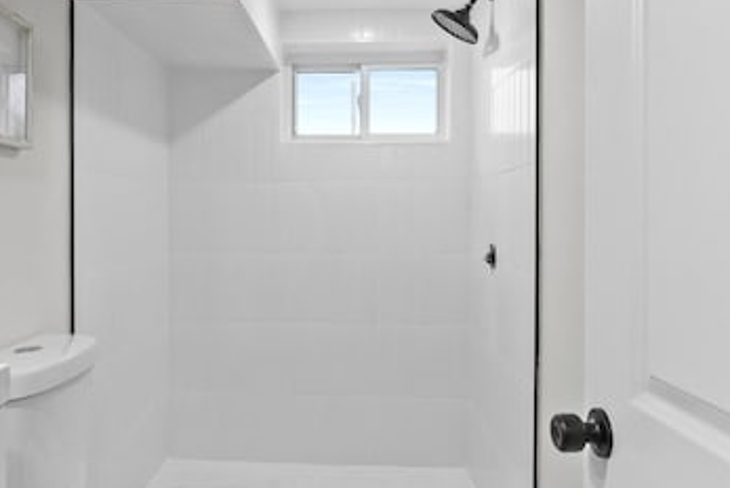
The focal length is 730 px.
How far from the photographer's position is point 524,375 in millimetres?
2245

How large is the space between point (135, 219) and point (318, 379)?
1109mm

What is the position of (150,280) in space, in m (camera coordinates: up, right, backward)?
(-0.15, -0.88, -2.91)

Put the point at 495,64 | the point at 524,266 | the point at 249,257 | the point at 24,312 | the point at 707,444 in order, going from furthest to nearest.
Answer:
the point at 249,257
the point at 495,64
the point at 524,266
the point at 24,312
the point at 707,444

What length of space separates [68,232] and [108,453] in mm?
779

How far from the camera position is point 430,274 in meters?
3.23

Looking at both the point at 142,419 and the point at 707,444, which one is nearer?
the point at 707,444

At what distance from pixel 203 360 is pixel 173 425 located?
1.07 feet

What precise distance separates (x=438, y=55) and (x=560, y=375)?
1862 millimetres

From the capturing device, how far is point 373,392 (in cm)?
326

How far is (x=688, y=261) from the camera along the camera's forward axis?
70cm

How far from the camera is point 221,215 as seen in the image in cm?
322

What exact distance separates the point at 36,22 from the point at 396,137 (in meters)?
1.73

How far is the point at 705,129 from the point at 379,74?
2788 mm

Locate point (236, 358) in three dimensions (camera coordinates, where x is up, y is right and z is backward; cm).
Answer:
(-51, -58, -325)

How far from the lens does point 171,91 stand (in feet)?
10.4

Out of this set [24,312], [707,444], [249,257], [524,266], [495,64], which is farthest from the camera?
[249,257]

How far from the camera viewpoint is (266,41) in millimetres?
2721

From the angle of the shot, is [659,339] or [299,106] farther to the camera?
[299,106]

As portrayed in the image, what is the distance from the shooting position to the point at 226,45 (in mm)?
2693

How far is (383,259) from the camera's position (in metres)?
3.23

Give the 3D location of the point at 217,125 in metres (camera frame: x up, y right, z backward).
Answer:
(0.53, -0.66, -3.20)
